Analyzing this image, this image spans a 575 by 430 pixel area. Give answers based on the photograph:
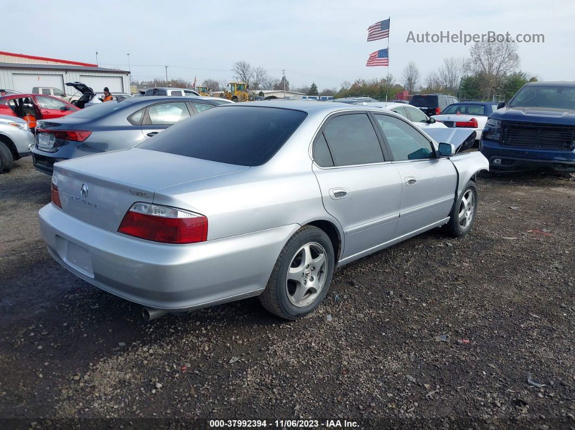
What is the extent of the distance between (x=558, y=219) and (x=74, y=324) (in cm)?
607

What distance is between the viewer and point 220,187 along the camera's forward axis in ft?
8.80

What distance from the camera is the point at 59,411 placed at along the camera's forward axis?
236 cm

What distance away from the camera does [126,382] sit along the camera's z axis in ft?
8.57

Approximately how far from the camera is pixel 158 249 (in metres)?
2.52

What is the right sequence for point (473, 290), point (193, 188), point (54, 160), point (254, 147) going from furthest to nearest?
point (54, 160)
point (473, 290)
point (254, 147)
point (193, 188)

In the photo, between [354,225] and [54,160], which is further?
[54,160]

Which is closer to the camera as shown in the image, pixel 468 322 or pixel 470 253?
pixel 468 322

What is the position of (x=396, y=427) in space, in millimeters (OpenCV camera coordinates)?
(567, 1102, 2324)

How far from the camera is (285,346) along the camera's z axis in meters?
3.01

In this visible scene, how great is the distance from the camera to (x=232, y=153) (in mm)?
3203

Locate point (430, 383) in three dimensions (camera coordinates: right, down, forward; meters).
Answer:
(0.85, 1.00, 2.66)

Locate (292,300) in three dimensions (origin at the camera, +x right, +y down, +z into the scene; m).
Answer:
(0.03, 0.62, 3.22)

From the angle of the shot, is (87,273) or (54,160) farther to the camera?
(54,160)

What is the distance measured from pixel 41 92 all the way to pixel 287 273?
104 ft

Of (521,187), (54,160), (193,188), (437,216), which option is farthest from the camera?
(521,187)

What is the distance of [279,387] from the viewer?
8.54 feet

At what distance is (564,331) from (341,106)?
2433mm

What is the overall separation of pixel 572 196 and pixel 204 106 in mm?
6426

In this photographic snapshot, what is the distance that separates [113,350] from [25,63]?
5011cm

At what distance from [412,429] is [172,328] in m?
1.74

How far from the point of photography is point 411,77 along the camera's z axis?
198 feet

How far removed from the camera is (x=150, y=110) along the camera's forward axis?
6.80 meters
